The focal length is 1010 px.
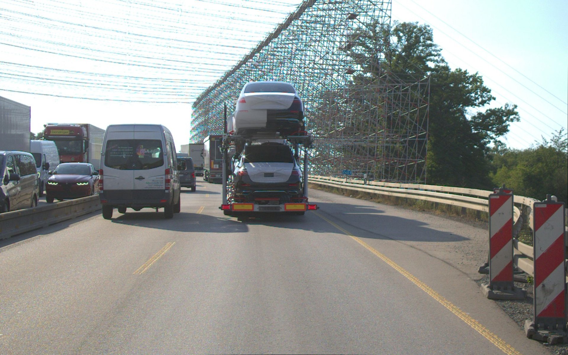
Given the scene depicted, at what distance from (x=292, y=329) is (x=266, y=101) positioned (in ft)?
56.1

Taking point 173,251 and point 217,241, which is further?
point 217,241

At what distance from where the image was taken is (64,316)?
395 inches

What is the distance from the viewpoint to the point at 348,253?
57.8ft

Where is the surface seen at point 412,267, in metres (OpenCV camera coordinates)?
(1.97, 1.40, 15.32)

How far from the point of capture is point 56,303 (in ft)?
35.5

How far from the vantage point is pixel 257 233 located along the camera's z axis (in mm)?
22270

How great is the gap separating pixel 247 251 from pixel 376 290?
228 inches

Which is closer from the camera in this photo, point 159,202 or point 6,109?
point 159,202

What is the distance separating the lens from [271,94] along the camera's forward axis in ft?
86.0

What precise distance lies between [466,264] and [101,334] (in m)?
8.14

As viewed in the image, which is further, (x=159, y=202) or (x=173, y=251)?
(x=159, y=202)

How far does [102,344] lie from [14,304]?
116 inches

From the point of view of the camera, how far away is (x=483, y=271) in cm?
1478

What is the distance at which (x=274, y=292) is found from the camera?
12100 mm

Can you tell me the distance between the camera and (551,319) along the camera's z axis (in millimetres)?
9054

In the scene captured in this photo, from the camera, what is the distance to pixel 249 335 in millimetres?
9025

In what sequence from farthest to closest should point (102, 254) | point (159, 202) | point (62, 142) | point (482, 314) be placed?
1. point (62, 142)
2. point (159, 202)
3. point (102, 254)
4. point (482, 314)

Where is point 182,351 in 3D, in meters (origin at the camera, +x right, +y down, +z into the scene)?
(-0.82, 1.45, 8.35)

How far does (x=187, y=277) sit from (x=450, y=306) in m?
3.98

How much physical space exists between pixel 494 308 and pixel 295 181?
15.4 metres

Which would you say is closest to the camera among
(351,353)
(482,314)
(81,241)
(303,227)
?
(351,353)

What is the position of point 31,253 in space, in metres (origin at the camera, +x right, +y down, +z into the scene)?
(-4.24, 1.34, 17.13)
